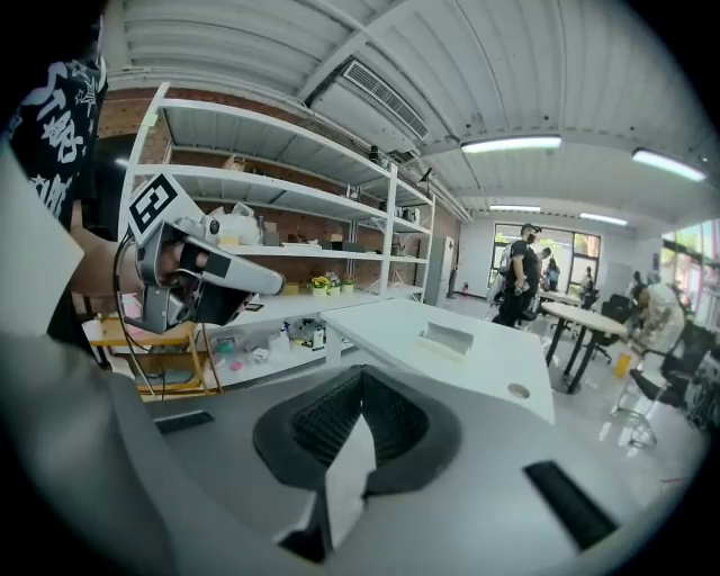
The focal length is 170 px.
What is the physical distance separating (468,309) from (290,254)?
4111 millimetres

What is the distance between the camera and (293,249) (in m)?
1.066

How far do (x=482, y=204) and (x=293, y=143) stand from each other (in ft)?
17.028

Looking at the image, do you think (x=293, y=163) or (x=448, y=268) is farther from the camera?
(x=448, y=268)

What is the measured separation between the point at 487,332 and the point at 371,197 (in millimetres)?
2209

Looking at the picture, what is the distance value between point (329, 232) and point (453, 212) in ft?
13.574

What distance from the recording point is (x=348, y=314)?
0.725 metres

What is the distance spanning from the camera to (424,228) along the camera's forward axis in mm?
2148

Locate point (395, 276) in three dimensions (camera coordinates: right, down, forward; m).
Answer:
(0.582, -0.148, 2.958)

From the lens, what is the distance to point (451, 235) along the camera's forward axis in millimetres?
4737

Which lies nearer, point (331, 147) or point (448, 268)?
point (331, 147)

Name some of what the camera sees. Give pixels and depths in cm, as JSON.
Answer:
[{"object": "table", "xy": [483, 366], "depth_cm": 38.4}, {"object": "case", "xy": [447, 336], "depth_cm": 50.5}]

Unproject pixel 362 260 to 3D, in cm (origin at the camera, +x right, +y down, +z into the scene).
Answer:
(0.4, -34.5, 240.2)

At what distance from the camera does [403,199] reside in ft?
7.338

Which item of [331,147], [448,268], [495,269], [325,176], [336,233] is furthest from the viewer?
[495,269]

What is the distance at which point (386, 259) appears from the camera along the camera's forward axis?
171.1 cm

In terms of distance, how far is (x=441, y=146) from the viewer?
2005mm

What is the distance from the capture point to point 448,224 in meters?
4.438
